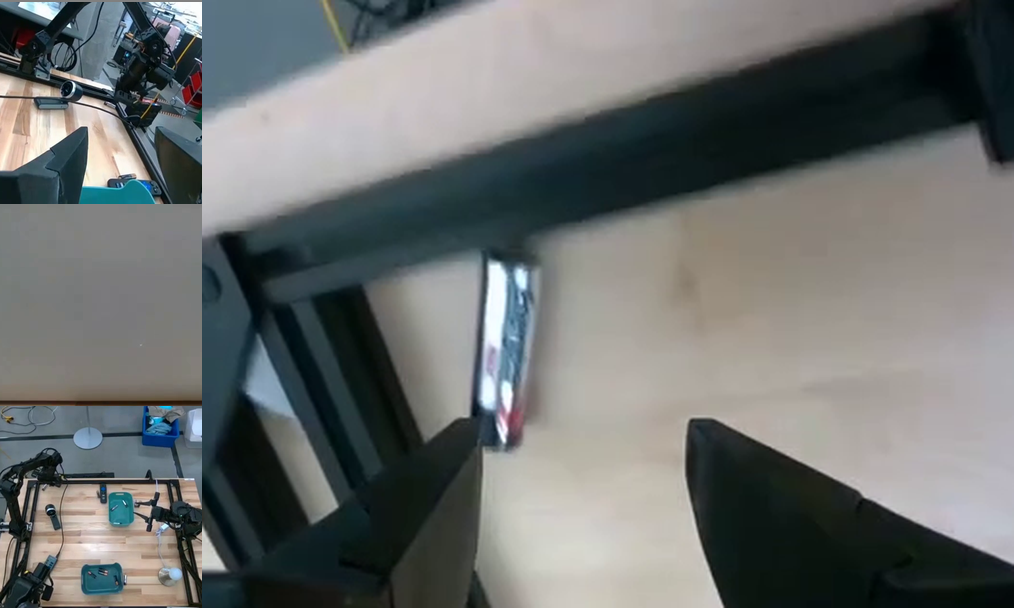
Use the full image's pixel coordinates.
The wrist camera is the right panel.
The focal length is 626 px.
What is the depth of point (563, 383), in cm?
15.4
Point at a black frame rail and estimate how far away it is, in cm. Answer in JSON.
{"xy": [640, 149], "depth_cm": 11.0}
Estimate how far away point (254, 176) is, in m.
0.148
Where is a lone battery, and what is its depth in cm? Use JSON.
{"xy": [507, 350], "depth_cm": 14.4}
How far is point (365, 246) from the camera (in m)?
0.131
